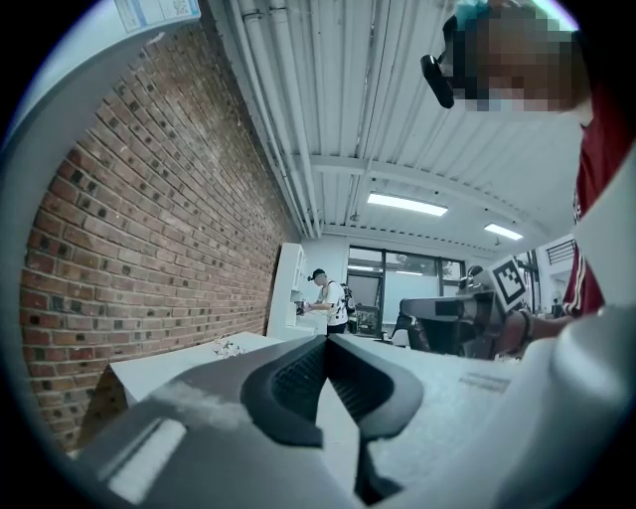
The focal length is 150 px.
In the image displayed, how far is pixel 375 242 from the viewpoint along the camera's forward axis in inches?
134.84

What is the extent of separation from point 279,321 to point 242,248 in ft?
3.583

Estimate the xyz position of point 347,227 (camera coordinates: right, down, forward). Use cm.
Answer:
(60.1, -71.1, 336.5)

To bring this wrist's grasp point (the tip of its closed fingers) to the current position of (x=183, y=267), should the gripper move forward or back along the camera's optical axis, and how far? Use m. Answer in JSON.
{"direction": "forward", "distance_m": 0.559}

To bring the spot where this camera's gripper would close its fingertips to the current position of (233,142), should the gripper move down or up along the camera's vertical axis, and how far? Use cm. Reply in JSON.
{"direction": "up", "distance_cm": 91.3}

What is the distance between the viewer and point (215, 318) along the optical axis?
946mm

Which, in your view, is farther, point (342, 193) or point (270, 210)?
point (342, 193)

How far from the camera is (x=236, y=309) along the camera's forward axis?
122.5 centimetres

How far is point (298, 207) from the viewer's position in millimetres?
2394

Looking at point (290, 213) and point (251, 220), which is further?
point (290, 213)

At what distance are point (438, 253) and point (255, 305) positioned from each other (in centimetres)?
413.4

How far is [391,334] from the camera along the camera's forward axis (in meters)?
3.017

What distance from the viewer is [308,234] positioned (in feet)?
10.637

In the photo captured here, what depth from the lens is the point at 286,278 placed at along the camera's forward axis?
1980 mm

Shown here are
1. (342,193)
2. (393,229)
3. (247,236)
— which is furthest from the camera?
(393,229)

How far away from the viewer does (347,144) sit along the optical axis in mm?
1515

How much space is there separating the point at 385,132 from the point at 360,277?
2.898 metres

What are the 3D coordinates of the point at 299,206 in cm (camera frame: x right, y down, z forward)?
(-35.3, -85.4, 237.7)

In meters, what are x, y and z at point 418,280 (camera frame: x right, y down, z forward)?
(2.402, 0.559, 3.291)

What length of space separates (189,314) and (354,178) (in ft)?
7.748

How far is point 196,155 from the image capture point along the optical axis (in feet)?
1.974

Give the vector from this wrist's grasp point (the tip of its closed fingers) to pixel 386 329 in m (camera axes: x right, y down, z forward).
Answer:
(1.463, 1.568, 2.951)

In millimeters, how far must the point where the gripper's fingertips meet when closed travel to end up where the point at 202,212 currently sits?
1036

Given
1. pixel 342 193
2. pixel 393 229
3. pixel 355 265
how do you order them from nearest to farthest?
pixel 342 193 < pixel 393 229 < pixel 355 265

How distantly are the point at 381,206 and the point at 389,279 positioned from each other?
1.777m

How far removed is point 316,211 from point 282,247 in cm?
79.1

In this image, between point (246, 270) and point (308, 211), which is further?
point (308, 211)
